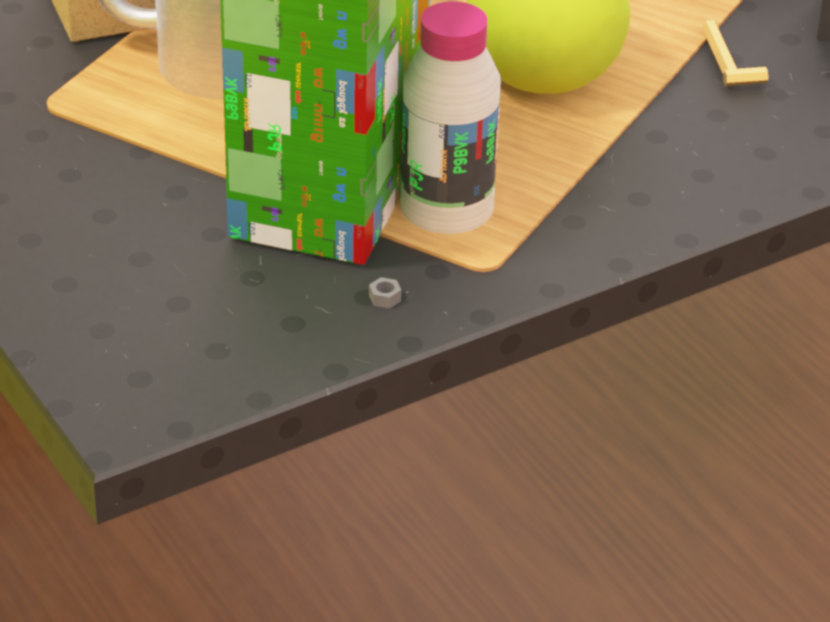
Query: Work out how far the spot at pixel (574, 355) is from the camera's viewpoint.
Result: That's 2.28m.
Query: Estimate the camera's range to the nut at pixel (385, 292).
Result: About 1.10m from the camera.
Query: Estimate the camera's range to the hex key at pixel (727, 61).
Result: About 1.24m from the camera.
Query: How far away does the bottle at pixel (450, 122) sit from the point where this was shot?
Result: About 1.09m.
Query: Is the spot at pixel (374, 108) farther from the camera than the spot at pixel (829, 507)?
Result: nope
